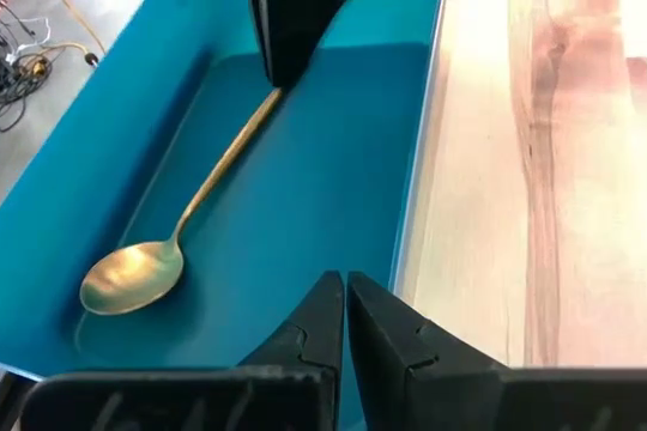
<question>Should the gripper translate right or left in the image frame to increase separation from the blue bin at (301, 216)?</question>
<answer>right</answer>
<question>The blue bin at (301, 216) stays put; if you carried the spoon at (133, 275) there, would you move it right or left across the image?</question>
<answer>right</answer>
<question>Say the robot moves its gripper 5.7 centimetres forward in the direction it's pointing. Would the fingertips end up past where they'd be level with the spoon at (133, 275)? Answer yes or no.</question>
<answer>no</answer>
